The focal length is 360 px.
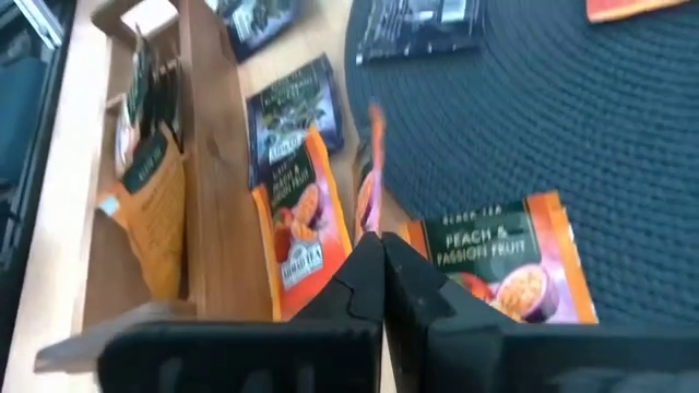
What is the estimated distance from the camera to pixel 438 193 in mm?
165

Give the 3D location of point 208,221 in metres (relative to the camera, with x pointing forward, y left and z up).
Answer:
(0.163, 0.064, -0.012)

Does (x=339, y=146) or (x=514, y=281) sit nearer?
(x=514, y=281)

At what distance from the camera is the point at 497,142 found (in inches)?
6.43

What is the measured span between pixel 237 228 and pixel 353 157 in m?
0.071

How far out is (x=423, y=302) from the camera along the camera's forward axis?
0.066 m

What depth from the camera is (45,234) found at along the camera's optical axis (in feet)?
0.953

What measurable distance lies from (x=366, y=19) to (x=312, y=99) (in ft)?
0.211

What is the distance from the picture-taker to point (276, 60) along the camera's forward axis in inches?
9.93

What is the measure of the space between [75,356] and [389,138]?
0.164 m

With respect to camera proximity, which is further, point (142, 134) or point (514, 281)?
point (142, 134)

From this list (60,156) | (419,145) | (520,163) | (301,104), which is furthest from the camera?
(60,156)

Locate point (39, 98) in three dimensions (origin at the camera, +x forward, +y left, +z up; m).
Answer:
(0.405, 0.356, 0.111)

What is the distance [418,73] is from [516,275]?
11.8cm

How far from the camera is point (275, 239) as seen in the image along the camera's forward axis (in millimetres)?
185

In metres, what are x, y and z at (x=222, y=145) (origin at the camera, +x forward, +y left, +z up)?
(0.201, 0.072, 0.028)

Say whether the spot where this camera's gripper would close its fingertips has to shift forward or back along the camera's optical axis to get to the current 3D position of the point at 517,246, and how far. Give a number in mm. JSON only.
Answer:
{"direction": "forward", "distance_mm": 26}

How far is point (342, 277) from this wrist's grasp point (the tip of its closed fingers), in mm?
37

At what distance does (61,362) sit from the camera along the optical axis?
0.137 meters

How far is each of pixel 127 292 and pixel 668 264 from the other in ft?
0.783

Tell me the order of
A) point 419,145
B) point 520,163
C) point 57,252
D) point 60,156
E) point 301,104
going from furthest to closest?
point 60,156 → point 57,252 → point 301,104 → point 419,145 → point 520,163

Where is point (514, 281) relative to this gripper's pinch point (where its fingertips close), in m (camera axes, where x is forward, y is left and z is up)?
(0.021, -0.051, -0.013)

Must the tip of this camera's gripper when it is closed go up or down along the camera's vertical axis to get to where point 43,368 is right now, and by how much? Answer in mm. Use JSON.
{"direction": "down", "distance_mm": 50}

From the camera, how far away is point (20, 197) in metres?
0.328

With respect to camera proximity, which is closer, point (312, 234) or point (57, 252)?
point (312, 234)

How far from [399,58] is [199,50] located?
12.7 centimetres

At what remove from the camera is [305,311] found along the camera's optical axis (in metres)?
0.062
